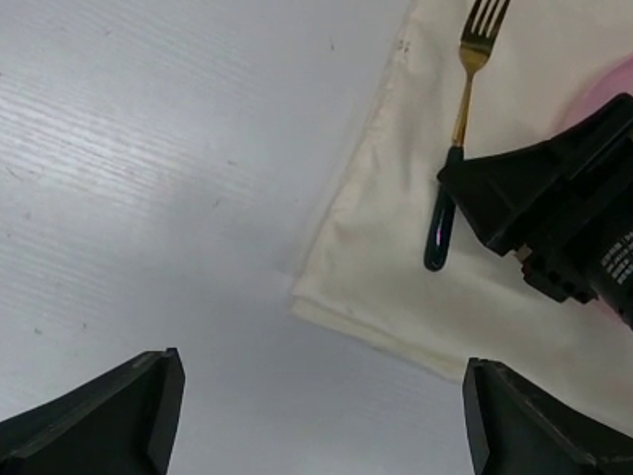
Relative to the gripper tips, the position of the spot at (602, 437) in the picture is lower.
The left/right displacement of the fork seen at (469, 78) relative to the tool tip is 85 millimetres right.
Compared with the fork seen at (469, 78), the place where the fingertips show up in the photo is lower.
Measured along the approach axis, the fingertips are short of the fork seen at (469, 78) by 295 millimetres.
